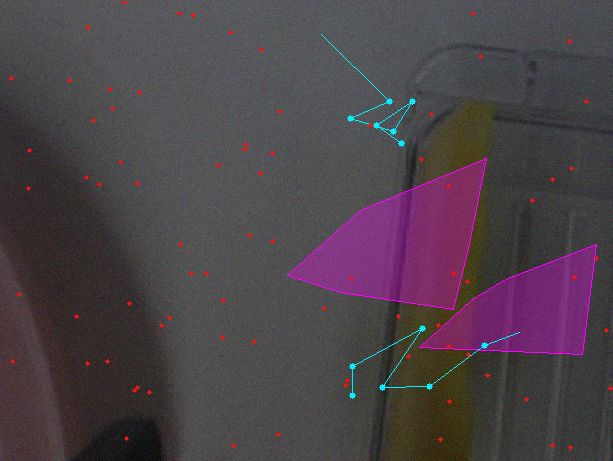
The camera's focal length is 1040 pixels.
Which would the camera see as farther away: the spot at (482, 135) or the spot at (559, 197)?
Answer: spot at (559, 197)
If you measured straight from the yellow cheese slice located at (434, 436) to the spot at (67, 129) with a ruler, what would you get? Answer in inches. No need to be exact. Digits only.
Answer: 4
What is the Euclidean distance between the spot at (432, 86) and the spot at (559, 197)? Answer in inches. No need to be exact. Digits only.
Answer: 2
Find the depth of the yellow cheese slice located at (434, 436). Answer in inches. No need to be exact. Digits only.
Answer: 6
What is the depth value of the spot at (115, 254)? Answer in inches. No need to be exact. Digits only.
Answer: 9
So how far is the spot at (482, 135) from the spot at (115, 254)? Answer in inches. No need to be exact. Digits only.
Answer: 4
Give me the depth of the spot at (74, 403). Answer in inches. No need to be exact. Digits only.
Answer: 9
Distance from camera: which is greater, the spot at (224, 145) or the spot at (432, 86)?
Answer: spot at (224, 145)
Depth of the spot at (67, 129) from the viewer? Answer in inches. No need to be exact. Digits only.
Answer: 9
